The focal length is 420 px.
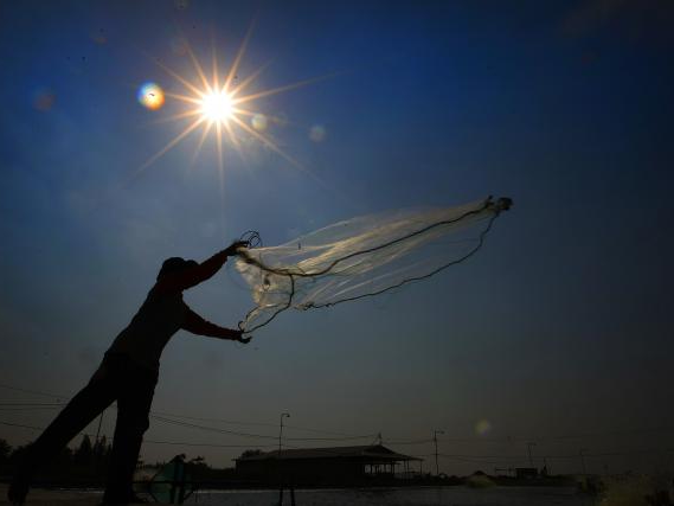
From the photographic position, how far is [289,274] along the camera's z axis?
657cm

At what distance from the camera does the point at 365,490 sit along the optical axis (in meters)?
45.5

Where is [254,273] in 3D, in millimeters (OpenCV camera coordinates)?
(-1324, 322, 6712)

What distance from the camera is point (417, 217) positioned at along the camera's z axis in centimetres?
687

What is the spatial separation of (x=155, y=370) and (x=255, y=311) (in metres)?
2.70

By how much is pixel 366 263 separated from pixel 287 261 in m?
1.28

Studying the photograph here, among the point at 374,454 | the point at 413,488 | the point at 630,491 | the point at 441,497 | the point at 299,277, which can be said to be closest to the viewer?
the point at 299,277

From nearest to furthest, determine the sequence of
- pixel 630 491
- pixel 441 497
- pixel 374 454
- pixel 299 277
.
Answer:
pixel 299 277, pixel 630 491, pixel 441 497, pixel 374 454

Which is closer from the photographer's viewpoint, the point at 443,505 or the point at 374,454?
the point at 443,505

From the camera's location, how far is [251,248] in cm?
670

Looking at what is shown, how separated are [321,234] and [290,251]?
638mm

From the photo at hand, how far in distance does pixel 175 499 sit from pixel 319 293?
16.2 ft

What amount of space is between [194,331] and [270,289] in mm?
1783

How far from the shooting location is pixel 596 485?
43344 mm

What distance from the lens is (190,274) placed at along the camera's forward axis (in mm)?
4391

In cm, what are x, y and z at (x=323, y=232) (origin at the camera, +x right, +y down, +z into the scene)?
(-23, -34, 721)

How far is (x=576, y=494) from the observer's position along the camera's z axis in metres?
38.9

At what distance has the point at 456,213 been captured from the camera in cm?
658

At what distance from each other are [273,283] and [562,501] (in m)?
28.5

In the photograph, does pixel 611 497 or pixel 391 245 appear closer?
pixel 391 245

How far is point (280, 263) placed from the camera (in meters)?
6.70

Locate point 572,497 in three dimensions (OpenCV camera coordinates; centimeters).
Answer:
(1849, 1917, 3324)

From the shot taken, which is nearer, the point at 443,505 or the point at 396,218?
the point at 396,218
